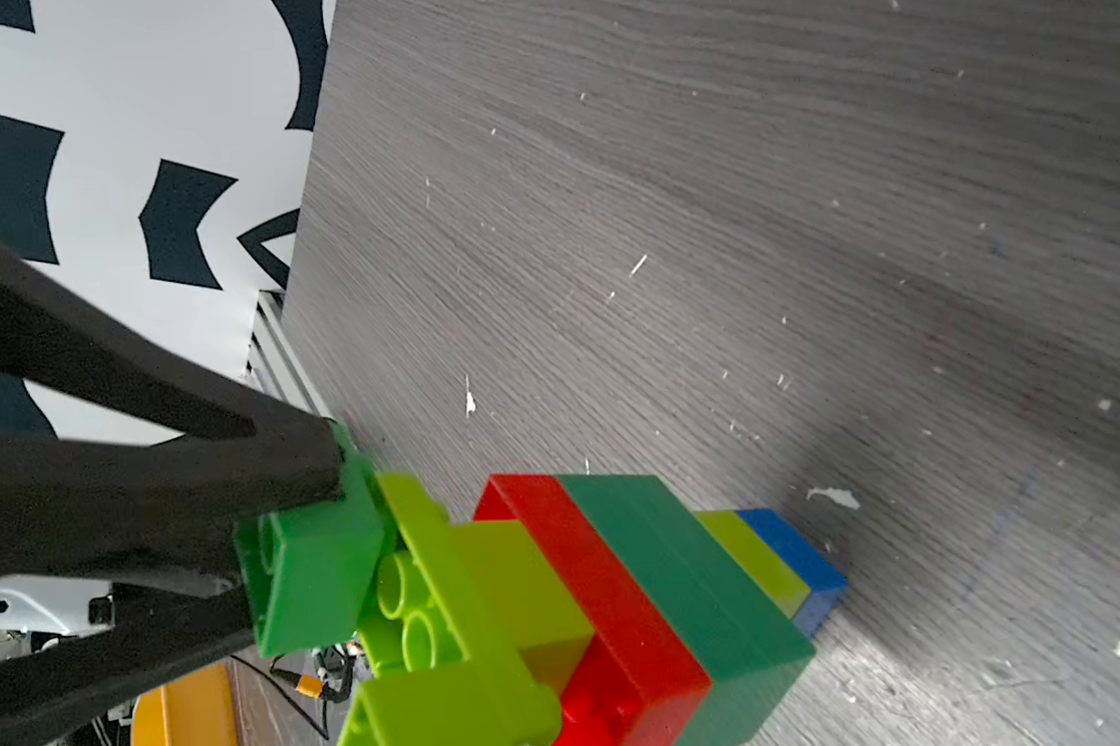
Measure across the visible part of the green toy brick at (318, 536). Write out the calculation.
True size ≈ 3.1 cm
Edge pixels: (237, 555), (390, 521)
Size in the image = √((390 - 237)² + (555 - 521)²) = 157 px
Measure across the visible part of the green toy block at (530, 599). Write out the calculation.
True size ≈ 3.3 cm
Edge pixels: (483, 521), (574, 670)
Size in the image = √((574 - 483)² + (670 - 521)²) = 175 px
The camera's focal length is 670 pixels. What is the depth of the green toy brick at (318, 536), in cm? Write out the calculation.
Distance from the camera = focal length × true size / size in the image = 670 × 3.1 / 157 = 13.2 cm
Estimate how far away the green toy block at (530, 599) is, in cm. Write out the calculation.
Distance from the camera = focal length × true size / size in the image = 670 × 3.3 / 175 = 12.6 cm
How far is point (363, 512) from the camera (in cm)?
12.9
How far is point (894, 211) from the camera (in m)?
0.184
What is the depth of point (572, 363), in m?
0.292
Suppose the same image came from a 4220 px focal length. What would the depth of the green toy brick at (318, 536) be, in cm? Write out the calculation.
Distance from the camera = focal length × true size / size in the image = 4220 × 3.1 / 157 = 83.3 cm
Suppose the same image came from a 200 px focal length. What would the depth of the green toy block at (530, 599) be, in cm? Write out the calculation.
Distance from the camera = focal length × true size / size in the image = 200 × 3.3 / 175 = 3.8 cm
